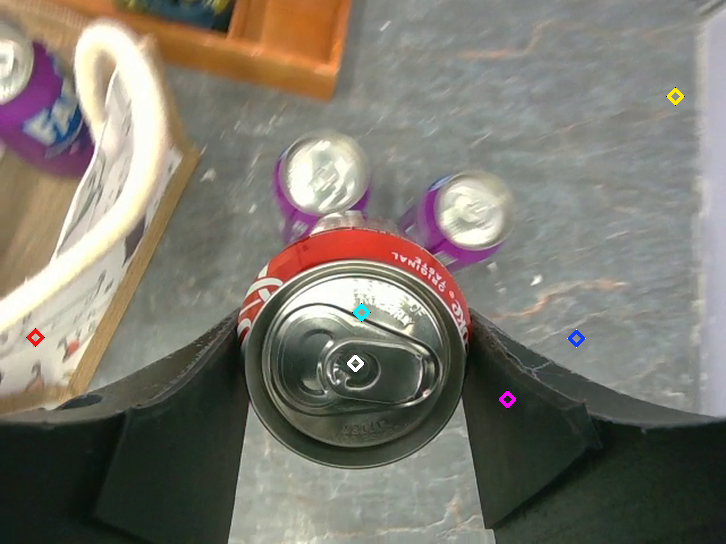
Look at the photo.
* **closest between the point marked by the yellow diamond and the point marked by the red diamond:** point marked by the red diamond
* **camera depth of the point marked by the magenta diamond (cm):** 9.6
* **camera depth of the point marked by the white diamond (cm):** 11.0
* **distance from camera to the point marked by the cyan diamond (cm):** 11.0
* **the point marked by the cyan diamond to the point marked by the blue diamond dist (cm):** 37.6
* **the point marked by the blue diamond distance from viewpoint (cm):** 42.1
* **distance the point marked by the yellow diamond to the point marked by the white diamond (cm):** 56.5
